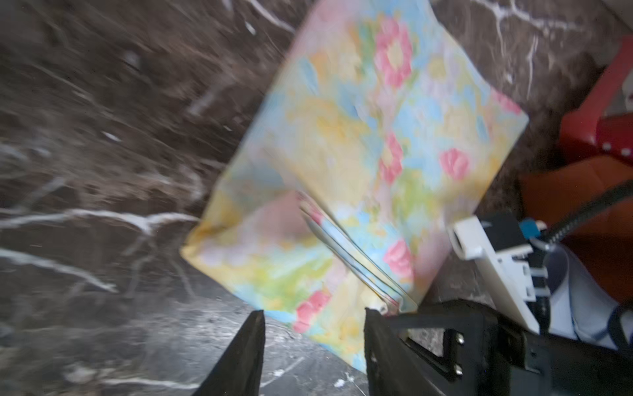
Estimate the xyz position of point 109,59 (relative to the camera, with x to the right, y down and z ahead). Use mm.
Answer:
(-133, -84, 144)

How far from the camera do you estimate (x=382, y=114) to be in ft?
0.617

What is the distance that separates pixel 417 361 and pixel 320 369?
0.086m

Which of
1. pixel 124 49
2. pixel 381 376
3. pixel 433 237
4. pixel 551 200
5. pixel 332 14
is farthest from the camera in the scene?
pixel 551 200

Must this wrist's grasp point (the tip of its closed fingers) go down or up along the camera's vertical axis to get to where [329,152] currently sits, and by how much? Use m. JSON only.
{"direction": "up", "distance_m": 0.084}

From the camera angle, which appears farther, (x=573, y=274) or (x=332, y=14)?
(x=573, y=274)

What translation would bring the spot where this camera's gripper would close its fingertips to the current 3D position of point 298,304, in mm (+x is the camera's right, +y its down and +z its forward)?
(-12, 27, 76)

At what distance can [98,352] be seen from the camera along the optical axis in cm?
15.2

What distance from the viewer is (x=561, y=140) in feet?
0.901

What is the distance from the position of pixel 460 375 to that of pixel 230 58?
0.277 meters

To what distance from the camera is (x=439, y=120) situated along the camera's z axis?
0.213 metres

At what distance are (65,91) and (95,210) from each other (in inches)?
2.80

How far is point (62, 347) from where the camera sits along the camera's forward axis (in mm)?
146

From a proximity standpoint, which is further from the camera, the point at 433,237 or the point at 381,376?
the point at 433,237

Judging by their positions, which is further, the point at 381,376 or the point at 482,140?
the point at 482,140

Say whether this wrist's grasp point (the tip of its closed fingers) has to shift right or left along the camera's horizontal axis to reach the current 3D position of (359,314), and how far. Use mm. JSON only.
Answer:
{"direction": "right", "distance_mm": 40}

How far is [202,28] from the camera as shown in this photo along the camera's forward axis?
0.523ft

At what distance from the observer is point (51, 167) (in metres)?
0.139

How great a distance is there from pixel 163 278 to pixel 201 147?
0.094m

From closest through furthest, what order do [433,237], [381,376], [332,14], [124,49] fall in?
1. [381,376]
2. [124,49]
3. [332,14]
4. [433,237]

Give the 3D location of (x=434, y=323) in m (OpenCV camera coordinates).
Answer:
(0.094, 0.092, 0.172)

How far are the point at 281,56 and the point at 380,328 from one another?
0.184 meters

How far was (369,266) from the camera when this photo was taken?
0.193 m

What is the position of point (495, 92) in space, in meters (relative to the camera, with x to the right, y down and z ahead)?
(0.203, -0.109, 0.247)

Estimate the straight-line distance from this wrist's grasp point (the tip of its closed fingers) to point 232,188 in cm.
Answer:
11.2

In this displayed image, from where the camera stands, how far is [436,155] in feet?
0.703

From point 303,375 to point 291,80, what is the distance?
23.8cm
